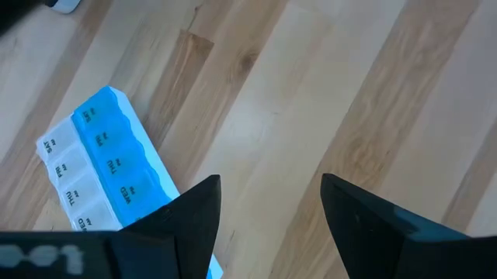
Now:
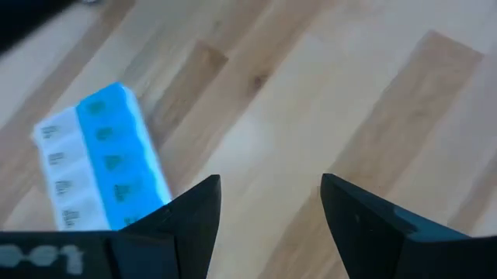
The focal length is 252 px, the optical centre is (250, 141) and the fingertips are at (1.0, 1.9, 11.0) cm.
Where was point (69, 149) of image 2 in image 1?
[72, 160]
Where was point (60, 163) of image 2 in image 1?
[66, 175]
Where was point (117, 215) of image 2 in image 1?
[128, 216]
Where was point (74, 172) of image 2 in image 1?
[80, 181]
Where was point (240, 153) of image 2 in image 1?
[240, 138]
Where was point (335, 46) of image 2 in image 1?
[322, 12]
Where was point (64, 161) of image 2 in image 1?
[69, 172]
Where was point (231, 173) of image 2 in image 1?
[234, 160]
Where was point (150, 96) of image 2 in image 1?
[142, 95]
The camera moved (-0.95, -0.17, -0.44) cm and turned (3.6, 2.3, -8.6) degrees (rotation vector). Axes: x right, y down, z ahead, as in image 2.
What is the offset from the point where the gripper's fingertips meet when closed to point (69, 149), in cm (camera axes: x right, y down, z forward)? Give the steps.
Same point in image 1: (72, 160)
Lens distortion: small
With the camera's turn undone = (72, 160) rotated by (-3.6, -2.3, 8.6) degrees = (54, 148)
Shift in x = 54 - 69 = -15 px
Pixels from centre = 54 - 250 = -196 px
Depth = (focal length · move right - pixels from centre · move ahead) / shift = (252 · (-0.95) - (-196) · (-0.44)) / (-15) = (-239.4 - 86.24) / (-15) = -325.64 / (-15) = 21.7 cm
Right of the camera ≈ -15.8 cm
Down from the camera ≈ 0.7 cm
From the fingertips = (right, down, depth) - fingertips = (-15.8, 0.7, 21.7) - (1.0, 1.9, 11.0) = (-16.8, -1.2, 10.7) cm
Is that point where the fingertips would close? no
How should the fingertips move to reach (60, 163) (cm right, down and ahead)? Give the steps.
Same point in image 1: (66, 175)
Lens distortion: small, but there's too little parallax to triangulate reliably
Depth ≈ 21.0 cm
Right of the camera ≈ -16.0 cm
Down from the camera ≈ 1.9 cm
From the fingertips = (right, down, depth) - fingertips = (-16.0, 1.9, 21.0) - (1.0, 1.9, 11.0) = (-17.0, 0.0, 10.0) cm
Is that point where the fingertips would close? no
